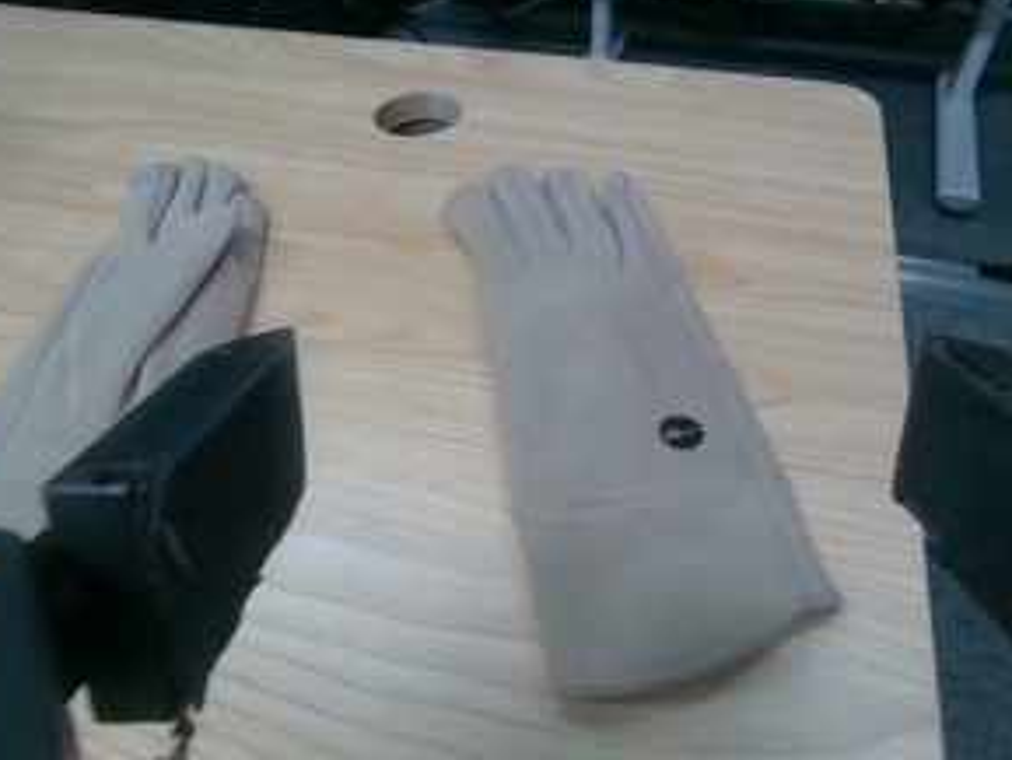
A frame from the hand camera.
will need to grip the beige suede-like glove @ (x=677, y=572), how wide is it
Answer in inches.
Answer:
3 inches
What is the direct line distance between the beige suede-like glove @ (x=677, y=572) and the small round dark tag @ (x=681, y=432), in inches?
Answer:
2 inches
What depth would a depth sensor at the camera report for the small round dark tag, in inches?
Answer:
10 inches
